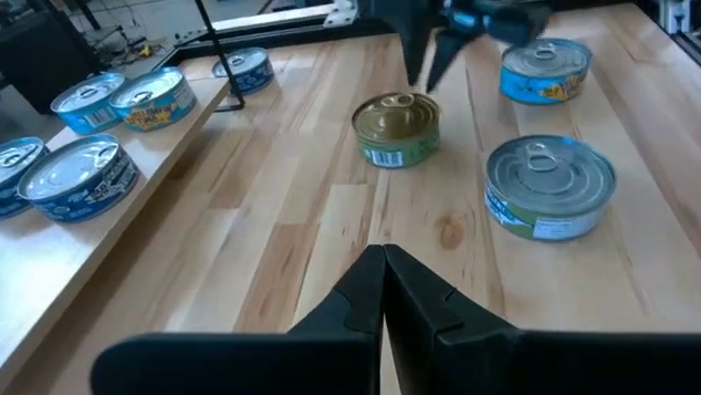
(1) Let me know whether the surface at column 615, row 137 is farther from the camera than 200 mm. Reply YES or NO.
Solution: YES.
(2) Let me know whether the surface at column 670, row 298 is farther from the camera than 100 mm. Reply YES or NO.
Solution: YES.
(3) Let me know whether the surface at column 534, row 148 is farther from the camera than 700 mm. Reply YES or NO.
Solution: NO.
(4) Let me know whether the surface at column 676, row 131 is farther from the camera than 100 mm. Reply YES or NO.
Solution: YES.
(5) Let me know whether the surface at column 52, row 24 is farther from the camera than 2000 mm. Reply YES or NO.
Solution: YES.
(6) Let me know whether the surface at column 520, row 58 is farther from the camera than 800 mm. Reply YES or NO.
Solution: NO.
